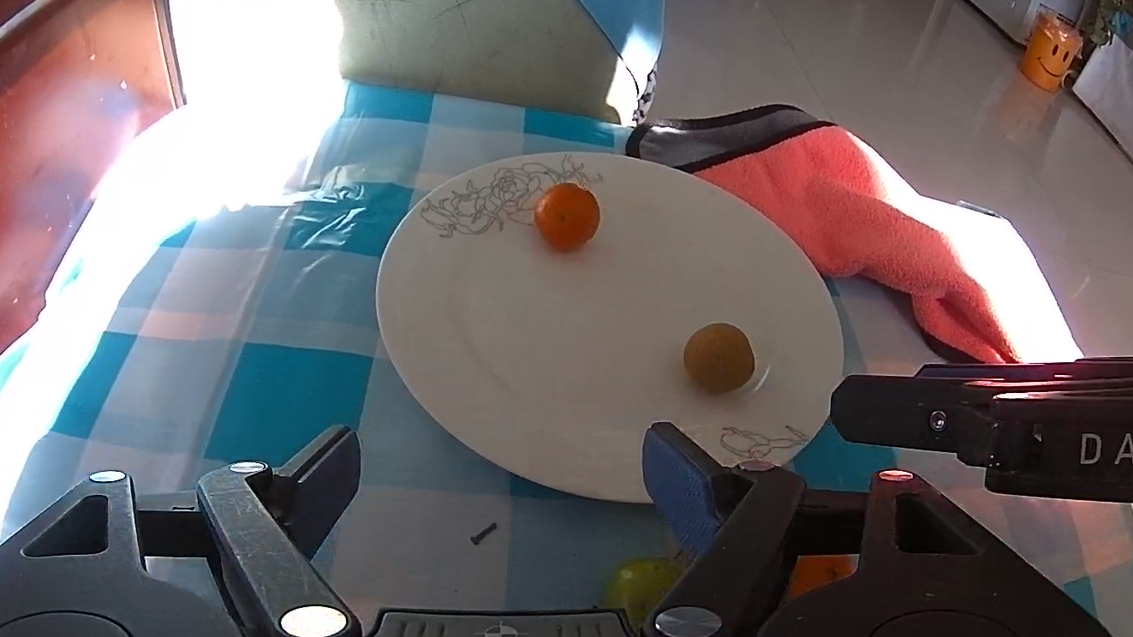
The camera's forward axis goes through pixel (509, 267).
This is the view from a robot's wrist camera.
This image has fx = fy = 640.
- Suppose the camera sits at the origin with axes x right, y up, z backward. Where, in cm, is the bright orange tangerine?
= (2.9, 3.3, -29.3)
